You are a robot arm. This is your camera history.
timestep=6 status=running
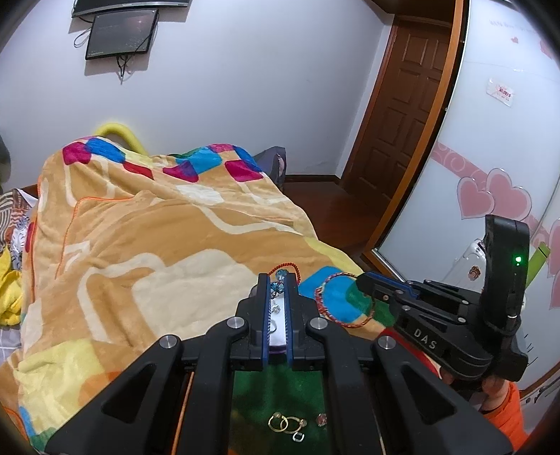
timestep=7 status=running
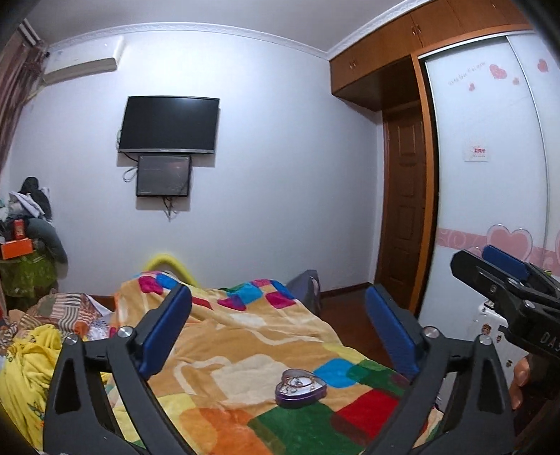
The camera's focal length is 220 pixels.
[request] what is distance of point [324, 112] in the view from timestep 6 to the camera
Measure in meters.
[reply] 1.72 m
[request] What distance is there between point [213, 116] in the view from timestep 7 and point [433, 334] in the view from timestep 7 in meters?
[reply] 1.68 m
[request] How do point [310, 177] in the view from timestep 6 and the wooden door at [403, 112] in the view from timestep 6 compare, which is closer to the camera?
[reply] the wooden door at [403, 112] in the view from timestep 6
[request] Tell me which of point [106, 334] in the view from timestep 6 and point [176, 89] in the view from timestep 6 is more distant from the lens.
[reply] point [176, 89] in the view from timestep 6
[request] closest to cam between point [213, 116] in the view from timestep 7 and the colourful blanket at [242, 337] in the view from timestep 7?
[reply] the colourful blanket at [242, 337] in the view from timestep 7
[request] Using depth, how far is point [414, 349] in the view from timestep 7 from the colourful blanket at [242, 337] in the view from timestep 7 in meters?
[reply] 0.54 m
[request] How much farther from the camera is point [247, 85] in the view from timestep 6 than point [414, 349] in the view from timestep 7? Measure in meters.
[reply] 1.18 m
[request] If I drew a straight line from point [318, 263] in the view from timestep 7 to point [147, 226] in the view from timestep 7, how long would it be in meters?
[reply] 1.52 m
